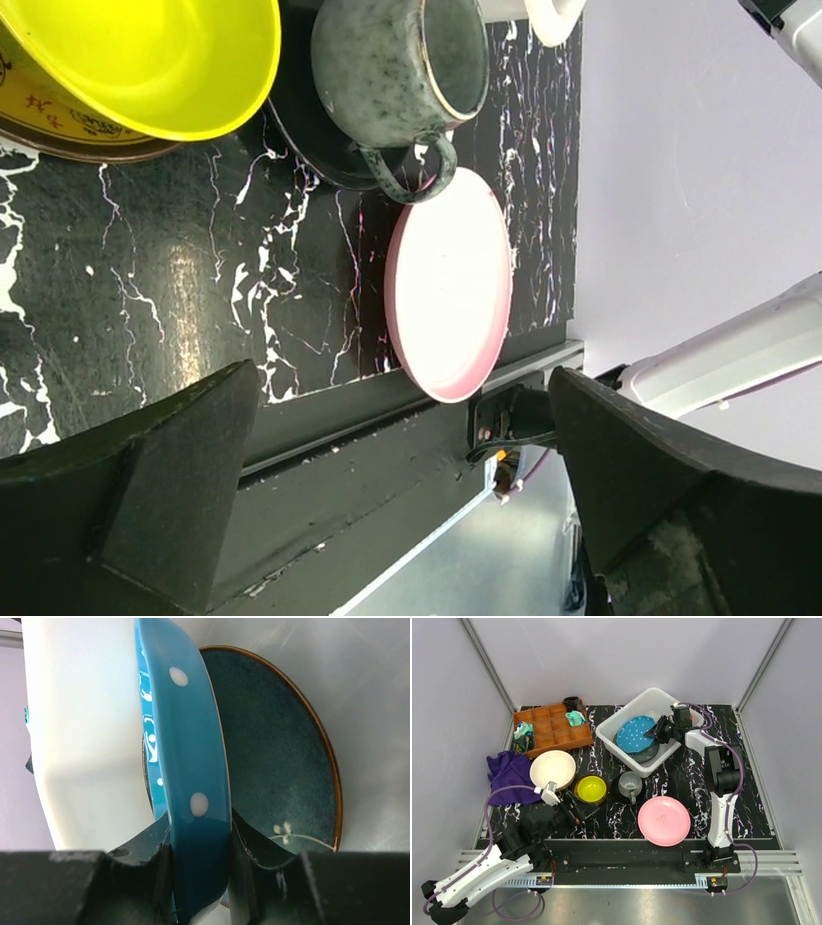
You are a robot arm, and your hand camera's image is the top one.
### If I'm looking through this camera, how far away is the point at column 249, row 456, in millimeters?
297

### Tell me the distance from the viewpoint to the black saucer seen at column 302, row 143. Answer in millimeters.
286

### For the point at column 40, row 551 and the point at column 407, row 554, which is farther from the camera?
point at column 407, row 554

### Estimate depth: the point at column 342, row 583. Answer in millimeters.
358

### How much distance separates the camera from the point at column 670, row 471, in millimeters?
83

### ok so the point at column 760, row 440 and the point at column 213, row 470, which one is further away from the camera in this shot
point at column 760, row 440

